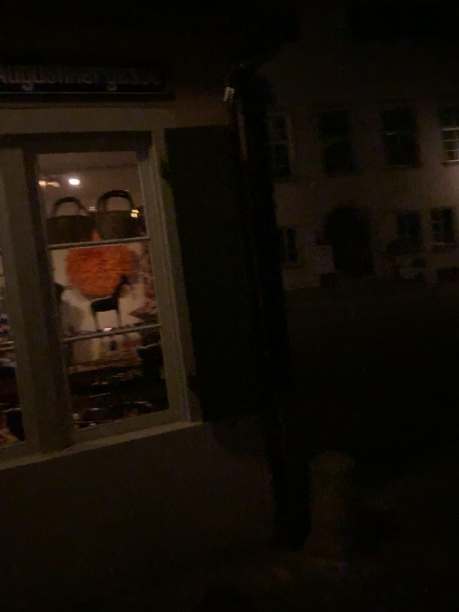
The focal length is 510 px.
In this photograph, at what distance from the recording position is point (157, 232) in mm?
2670

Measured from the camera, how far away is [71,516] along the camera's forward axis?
249cm

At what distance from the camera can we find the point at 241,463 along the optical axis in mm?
2768

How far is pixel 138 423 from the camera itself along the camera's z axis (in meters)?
2.73

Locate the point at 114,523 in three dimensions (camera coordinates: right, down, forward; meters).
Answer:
(-0.57, 1.13, 2.56)

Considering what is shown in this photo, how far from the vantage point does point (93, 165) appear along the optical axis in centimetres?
393

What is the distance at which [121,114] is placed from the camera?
2578mm

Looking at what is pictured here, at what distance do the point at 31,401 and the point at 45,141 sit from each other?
127 cm

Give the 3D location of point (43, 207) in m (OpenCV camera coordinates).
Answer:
(-0.91, -0.45, 2.50)

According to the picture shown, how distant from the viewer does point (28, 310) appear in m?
2.50

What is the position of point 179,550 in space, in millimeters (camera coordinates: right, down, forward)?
(-259, 1320, 2688)

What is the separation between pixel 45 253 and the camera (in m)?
2.50

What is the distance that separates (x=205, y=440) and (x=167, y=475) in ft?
0.87

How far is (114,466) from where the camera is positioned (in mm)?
2562
